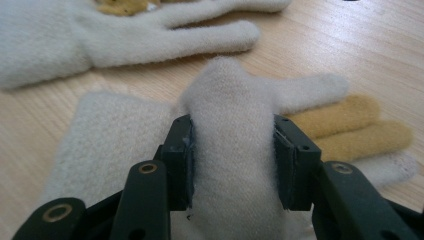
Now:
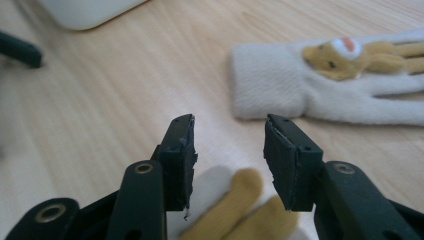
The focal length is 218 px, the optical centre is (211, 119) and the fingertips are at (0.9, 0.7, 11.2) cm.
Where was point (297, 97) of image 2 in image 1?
[69, 45]
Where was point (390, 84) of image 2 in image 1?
[186, 11]
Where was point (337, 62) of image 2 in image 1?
out of view
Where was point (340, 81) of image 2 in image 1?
[127, 16]
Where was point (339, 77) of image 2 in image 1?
[125, 11]
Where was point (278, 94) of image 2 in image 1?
[41, 45]
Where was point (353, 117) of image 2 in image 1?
[139, 56]
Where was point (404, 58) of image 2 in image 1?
out of view
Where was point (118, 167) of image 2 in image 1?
out of view
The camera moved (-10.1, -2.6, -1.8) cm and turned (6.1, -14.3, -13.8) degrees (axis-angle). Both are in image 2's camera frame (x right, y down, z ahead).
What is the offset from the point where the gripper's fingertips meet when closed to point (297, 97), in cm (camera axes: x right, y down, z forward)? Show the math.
Same point in image 1: (69, 45)
Lens distortion: small
With the camera's turn undone = (69, 45) rotated by (-6.1, 14.3, 13.8) degrees = (155, 55)
Disparity in x = 155 − 297 = -142 px
Pixels from centre = 155 − 211 = -56 px
Depth = (focal length × move right − pixels from centre × move ahead) ÷ disparity = (218 × (-10.1) − (-56) × (-1.8)) ÷ (-142) = (-2201.8 − 100.8) ÷ (-142) = -2302.6 ÷ (-142) = 16.2 cm
Right of the camera = (x − centre x) × depth ÷ focal length = (297 − 211) × 16.2 ÷ 218 = 6.4 cm
Down from the camera = (y − centre y) × depth ÷ focal length = (97 − 119) × 16.2 ÷ 218 = -1.6 cm
Offset = (right, down, depth) − fingertips = (6.4, -1.6, 16.2) − (0.9, 0.7, 11.2) = (5.5, -2.3, 5.0) cm
Would the fingertips close on that exact spot? no
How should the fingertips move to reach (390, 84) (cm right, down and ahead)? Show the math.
Same point in image 1: (186, 11)
Lens distortion: small
With the camera's turn undone = (186, 11) rotated by (-6.1, 14.3, 13.8) degrees = (263, 41)
Disparity in x = 263 − 390 = -127 px
Pixels from centre = 263 − 211 = 52 px
Depth = (focal length × move right − pixels from centre × move ahead) ÷ disparity = (218 × (-10.1) − 52 × (-1.8)) ÷ (-127) = (-2201.8 − (-93.6)) ÷ (-127) = -2108.2 ÷ (-127) = 16.6 cm
Right of the camera ≈ 13.8 cm
Down from the camera ≈ -2.7 cm
Offset = (right, down, depth) − fingertips = (13.8, -2.7, 16.6) − (0.9, 0.7, 11.2) = (12.9, -3.4, 5.4) cm
Would the fingertips close on that exact spot? no
